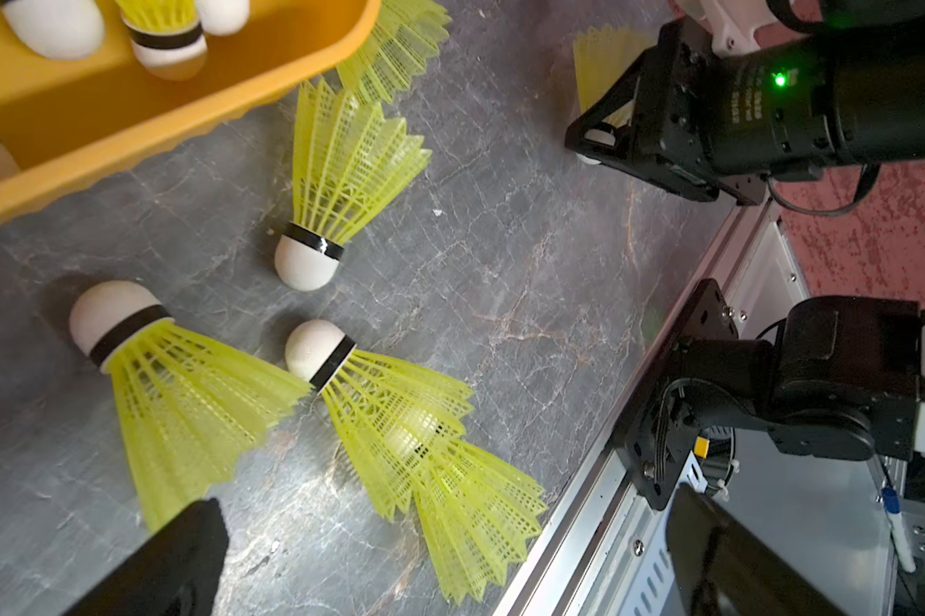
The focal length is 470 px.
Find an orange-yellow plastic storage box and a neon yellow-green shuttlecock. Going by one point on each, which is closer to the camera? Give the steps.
Orange-yellow plastic storage box: at (78, 117), depth ≈ 17.3 cm
Neon yellow-green shuttlecock: at (479, 502), depth ≈ 20.9 cm
Comparison: 17.3 < 20.9
Closer to the camera: orange-yellow plastic storage box
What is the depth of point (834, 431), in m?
0.273
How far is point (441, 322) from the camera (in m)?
0.263
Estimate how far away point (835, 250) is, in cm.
55.9
